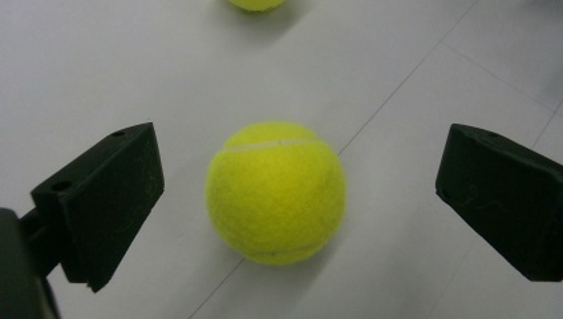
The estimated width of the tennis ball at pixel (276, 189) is 59 mm.
